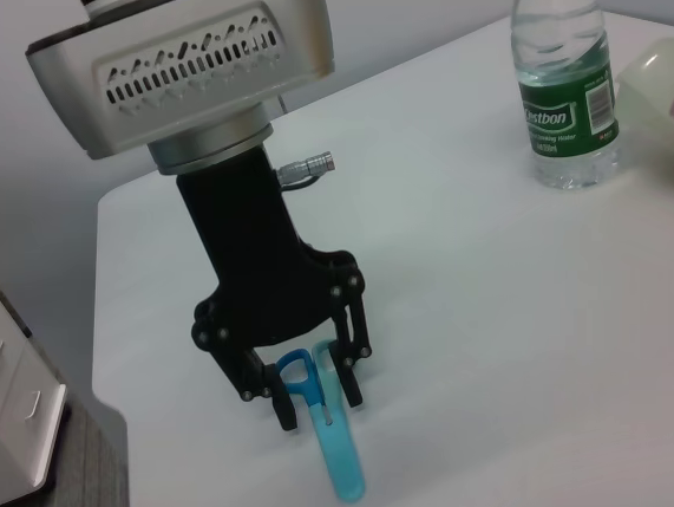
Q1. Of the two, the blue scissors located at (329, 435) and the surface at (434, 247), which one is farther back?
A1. The surface at (434, 247).

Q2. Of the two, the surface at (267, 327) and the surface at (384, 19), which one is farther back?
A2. The surface at (384, 19).

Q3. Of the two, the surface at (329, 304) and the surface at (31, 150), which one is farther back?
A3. The surface at (31, 150).

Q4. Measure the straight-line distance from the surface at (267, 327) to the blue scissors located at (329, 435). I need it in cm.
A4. 7.5 centimetres.

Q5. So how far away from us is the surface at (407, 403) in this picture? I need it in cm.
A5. 39.3 centimetres.

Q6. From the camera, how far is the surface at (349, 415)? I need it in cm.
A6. 40.0 centimetres.

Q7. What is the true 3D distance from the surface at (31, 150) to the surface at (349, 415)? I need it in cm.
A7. 61.2 centimetres.

